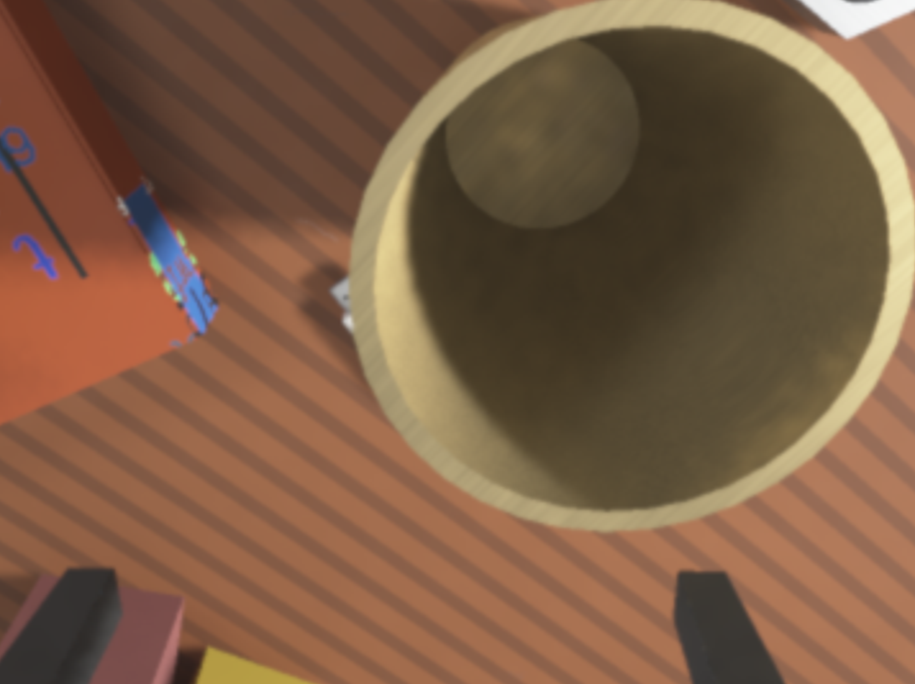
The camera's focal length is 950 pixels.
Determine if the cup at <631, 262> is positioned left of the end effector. no
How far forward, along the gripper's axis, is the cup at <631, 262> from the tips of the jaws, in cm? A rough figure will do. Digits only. 5
